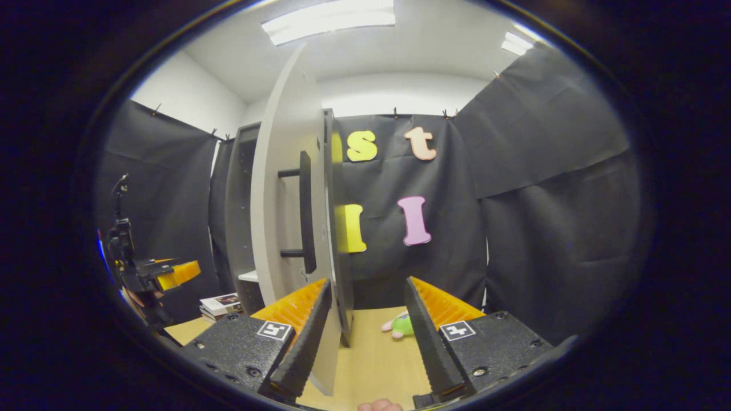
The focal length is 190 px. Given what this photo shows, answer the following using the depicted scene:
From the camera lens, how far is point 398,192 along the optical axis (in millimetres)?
1034

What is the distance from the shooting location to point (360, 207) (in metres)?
1.028

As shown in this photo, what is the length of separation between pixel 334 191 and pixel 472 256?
35.51 inches

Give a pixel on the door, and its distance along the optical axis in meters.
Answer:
(279,188), 0.190 meters

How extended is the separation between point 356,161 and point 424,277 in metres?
0.880

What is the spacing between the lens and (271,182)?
170mm

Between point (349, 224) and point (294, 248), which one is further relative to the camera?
point (349, 224)

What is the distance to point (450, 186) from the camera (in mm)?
1005

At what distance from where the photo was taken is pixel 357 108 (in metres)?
1.171

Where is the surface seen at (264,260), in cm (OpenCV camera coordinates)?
(-9.4, 5.2, 14.3)

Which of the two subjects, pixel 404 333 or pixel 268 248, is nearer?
pixel 268 248

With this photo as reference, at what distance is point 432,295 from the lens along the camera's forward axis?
4.46 inches

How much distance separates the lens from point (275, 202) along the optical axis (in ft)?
0.581

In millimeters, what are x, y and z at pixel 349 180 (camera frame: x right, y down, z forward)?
(-101, -194, 1051)

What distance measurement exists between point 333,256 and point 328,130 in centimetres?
44.2

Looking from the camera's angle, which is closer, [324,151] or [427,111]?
[324,151]

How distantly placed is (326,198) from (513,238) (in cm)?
89.2

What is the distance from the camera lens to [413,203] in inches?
39.65
